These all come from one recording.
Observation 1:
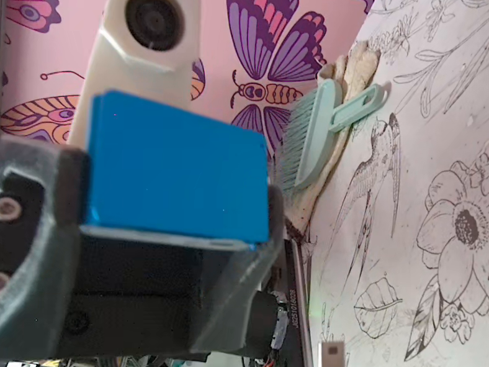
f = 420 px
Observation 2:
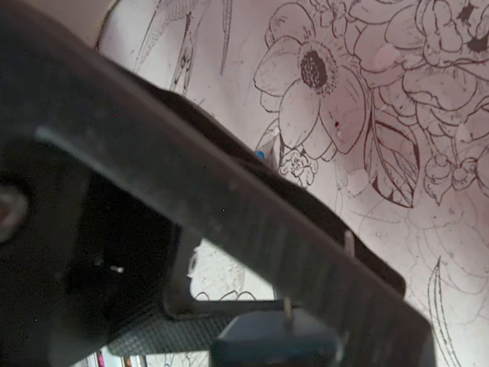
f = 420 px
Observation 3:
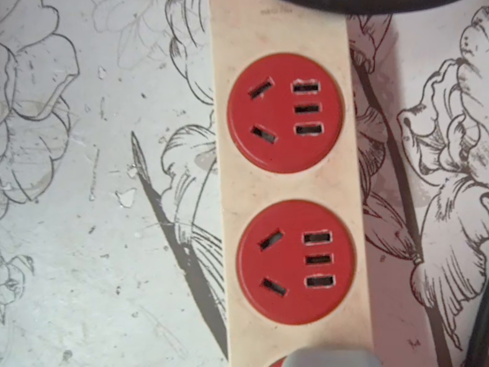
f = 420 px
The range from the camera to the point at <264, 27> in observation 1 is 0.579 m.
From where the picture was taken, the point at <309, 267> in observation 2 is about 0.061 m away.
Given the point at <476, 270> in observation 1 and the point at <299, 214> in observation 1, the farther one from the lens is the point at <299, 214> in observation 1.
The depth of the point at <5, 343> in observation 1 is 0.129 m.
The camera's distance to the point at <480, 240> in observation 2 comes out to 0.148 m.
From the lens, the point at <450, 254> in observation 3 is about 0.146 m away.
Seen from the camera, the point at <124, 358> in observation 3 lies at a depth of 0.166 m.
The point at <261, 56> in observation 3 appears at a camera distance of 0.144 m.
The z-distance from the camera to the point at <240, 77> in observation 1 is 0.619 m.
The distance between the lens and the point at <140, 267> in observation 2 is 0.115 m.
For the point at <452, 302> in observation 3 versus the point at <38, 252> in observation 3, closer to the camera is the point at <452, 302> in observation 3.
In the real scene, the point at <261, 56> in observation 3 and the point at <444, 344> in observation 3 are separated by 0.116 m, point to point.
